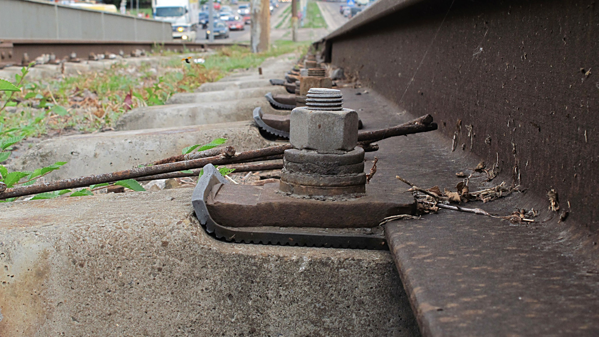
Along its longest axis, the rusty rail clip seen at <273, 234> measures one hundred sixteen millimetres.
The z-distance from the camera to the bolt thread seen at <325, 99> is four hundred eighty-four millimetres.
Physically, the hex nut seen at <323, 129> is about forty millimetres in length.
